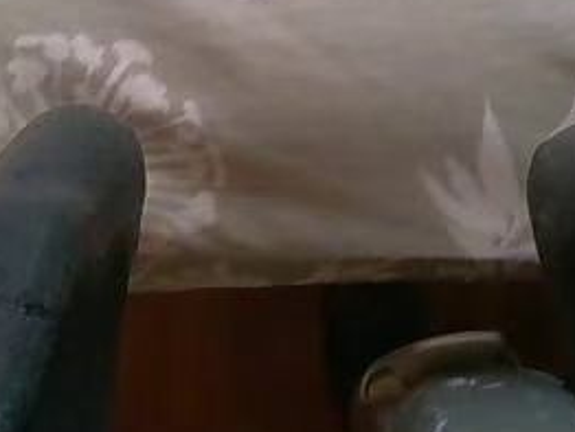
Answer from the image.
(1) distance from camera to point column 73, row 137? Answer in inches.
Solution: 3.6 in.
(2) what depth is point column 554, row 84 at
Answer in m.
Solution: 0.237 m.
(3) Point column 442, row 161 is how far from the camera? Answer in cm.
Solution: 24.8 cm.
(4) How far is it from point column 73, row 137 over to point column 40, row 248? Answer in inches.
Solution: 1.0 in.
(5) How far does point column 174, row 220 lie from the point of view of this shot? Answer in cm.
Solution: 26.3 cm.
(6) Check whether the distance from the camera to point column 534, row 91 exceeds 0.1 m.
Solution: Yep.
